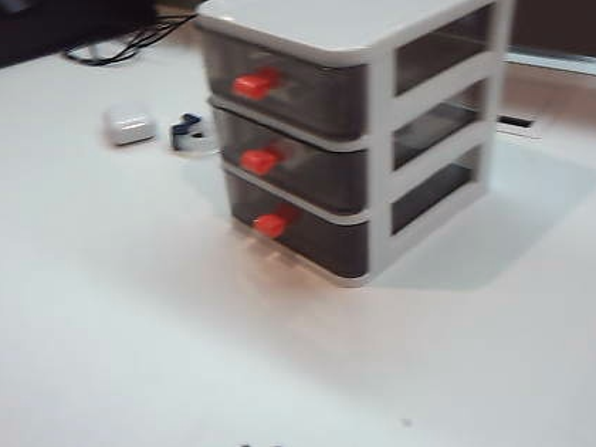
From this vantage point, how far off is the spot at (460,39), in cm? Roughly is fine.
41
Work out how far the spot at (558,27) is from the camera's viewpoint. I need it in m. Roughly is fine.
0.62
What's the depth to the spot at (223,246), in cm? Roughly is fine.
46
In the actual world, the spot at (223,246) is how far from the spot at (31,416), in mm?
165
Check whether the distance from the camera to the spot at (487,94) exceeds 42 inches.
no
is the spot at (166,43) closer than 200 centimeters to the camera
yes
